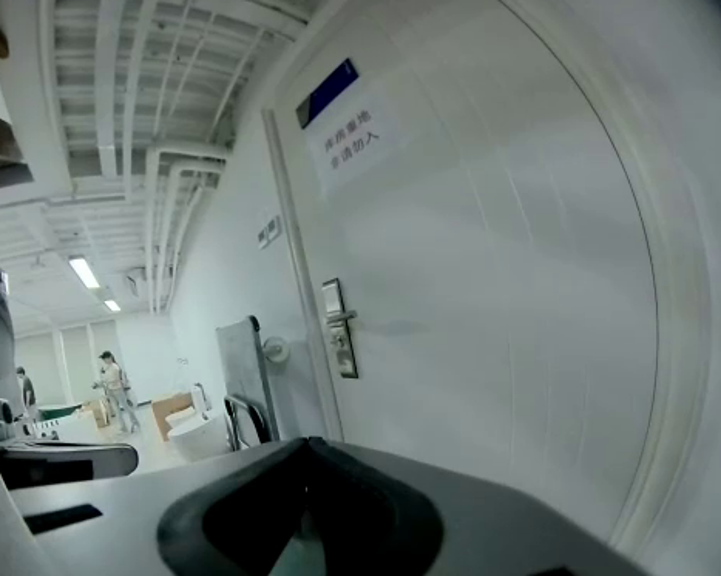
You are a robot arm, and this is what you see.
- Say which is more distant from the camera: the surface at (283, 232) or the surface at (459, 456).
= surface at (283, 232)
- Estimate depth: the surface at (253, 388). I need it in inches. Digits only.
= 35.1
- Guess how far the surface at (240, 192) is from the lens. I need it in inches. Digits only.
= 47.9
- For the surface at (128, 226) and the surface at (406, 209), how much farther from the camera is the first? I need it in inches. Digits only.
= 44.1
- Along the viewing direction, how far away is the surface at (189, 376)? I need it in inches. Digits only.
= 129.5
